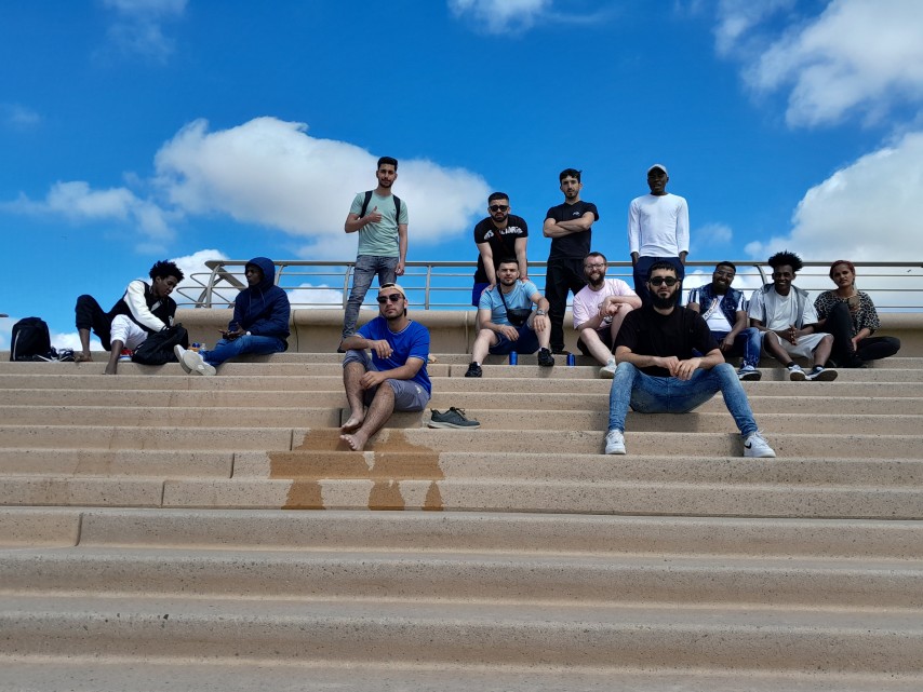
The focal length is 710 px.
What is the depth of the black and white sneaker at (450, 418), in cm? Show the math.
Opposite edges: (428, 422), (479, 422)
True size across the view ≈ 36.4 cm
Apparent size = 479 − 428 = 51 px
Distance = focal length × true size ÷ apparent size = 710 × 36.4 ÷ 51 = 506.7 cm
